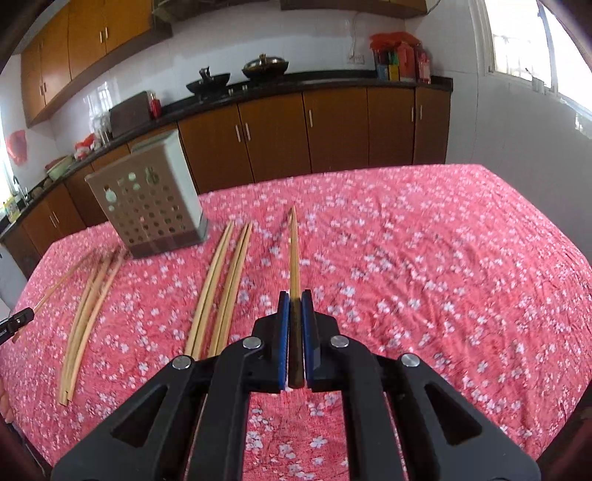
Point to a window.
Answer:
(537,48)

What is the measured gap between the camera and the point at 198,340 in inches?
6.91

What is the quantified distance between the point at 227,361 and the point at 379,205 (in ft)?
0.981

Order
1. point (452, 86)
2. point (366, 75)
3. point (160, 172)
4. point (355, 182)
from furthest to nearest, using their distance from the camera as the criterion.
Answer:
point (366, 75) → point (452, 86) → point (355, 182) → point (160, 172)

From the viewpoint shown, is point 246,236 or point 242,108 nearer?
point 246,236

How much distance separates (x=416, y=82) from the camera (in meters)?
1.176

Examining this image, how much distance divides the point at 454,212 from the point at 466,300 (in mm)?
168

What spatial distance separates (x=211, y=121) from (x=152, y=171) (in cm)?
118.6

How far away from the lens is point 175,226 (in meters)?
0.269

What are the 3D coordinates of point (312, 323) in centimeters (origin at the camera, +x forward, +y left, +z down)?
(9.1, -0.7, 3.4)

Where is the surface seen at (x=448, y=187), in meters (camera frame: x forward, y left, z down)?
(0.343, -0.280, -0.098)

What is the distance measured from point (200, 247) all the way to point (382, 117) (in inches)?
58.88

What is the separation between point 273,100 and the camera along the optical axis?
1.153m

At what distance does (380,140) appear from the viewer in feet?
4.627

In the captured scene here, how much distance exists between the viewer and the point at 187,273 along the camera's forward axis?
0.250m

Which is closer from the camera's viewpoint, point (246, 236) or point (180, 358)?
point (180, 358)

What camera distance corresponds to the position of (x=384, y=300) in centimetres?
19.3

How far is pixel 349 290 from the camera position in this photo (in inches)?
8.16
